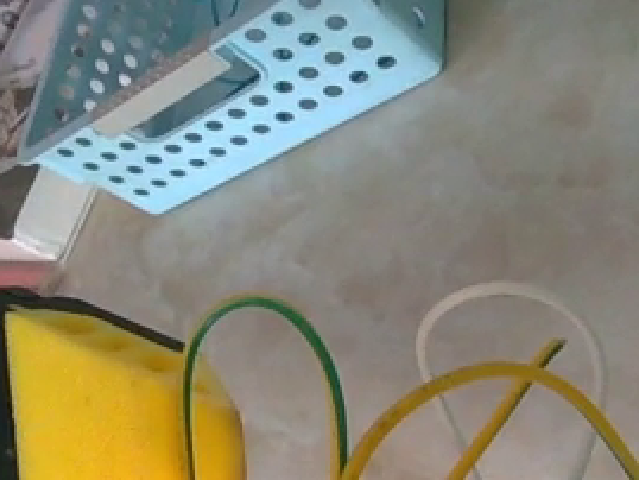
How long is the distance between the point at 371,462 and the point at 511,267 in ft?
0.271

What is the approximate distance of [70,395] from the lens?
0.606 ft

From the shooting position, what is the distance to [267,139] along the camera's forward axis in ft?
1.431

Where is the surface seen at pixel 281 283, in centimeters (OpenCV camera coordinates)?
(-1.6, 1.9, 40.6)

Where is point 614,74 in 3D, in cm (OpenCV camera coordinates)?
(10.4, -5.8, 32.8)

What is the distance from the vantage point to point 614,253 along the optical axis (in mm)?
294

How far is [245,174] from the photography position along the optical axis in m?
0.465

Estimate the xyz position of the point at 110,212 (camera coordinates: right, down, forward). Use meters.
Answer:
(-0.123, -0.016, 0.550)

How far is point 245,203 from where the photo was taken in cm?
45.4

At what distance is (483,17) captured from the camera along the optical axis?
39.2 cm

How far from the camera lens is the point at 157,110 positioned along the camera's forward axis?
40.0cm

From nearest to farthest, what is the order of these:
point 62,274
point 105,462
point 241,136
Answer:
point 105,462 → point 241,136 → point 62,274

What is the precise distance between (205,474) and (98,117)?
268 millimetres

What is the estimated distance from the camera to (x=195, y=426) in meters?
0.170

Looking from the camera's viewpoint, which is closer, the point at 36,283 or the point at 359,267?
the point at 359,267

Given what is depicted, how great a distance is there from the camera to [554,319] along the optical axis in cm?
29.9

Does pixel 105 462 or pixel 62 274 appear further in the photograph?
pixel 62 274

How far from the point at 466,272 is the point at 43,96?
10.04 inches

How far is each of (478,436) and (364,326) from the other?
0.094 m

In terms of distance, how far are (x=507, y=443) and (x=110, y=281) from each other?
284mm

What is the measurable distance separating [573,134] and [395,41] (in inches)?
3.39

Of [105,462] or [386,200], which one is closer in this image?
[105,462]

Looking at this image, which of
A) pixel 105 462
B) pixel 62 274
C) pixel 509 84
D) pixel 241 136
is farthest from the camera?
pixel 62 274
